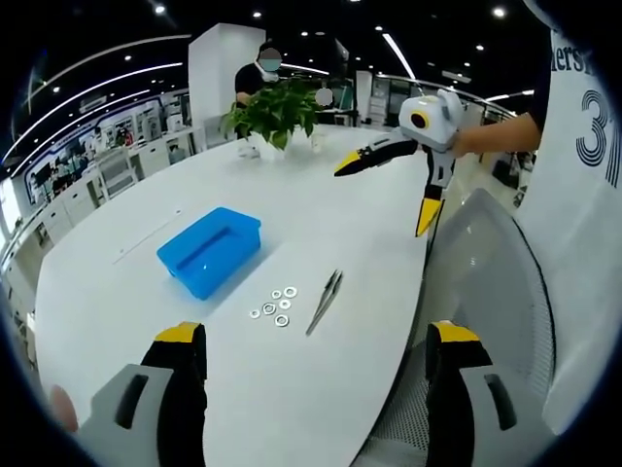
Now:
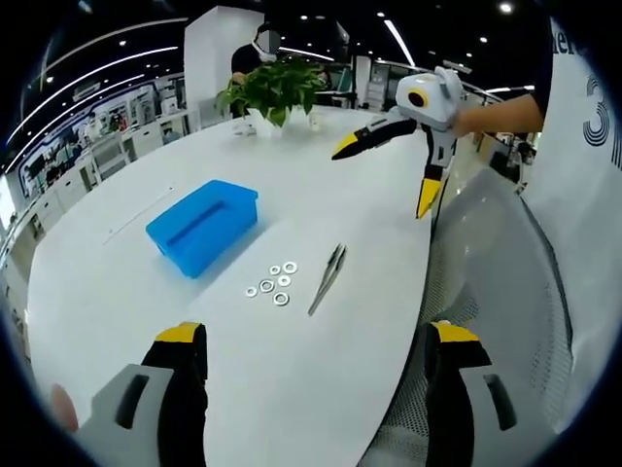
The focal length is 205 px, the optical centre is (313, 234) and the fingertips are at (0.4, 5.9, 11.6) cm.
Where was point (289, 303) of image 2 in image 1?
[289, 324]
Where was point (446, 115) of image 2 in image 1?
[446, 136]
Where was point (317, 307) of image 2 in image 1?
[314, 327]
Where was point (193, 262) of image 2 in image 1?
[202, 284]
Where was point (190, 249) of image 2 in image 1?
[199, 272]
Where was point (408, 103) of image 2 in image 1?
[410, 124]
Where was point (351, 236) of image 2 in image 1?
[348, 261]
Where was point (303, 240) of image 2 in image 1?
[303, 266]
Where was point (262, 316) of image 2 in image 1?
[264, 336]
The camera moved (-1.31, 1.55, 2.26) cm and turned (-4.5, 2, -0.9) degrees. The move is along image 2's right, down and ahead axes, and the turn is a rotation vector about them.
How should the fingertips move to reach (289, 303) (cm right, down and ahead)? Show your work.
Same point in image 1: (289, 324)
Lens distortion: small
With the camera's turn undone = (289, 324) rotated by (4.5, -2, 0.9) degrees = (281, 305)
Disparity in x = 281 - 289 = -8 px, too small to triangulate
Depth ≈ 23.4 cm
Right of the camera ≈ -2.9 cm
Down from the camera ≈ 8.2 cm
Offset = (right, down, depth) - fingertips = (-2.9, 8.2, 23.4) - (0.4, 5.9, 11.6) = (-3.3, 2.3, 11.8) cm
Is that point where the fingertips would close? no
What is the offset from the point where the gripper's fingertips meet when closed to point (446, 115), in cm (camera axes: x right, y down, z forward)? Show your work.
Same point in image 1: (446, 136)
Lens distortion: too large to triangulate
Depth ≈ 17.7 cm
Right of the camera ≈ 16.1 cm
Down from the camera ≈ -14.4 cm
Offset = (right, down, depth) - fingertips = (16.1, -14.4, 17.7) - (0.4, 5.9, 11.6) = (15.7, -20.3, 6.1) cm
Is that point where the fingertips would close? no
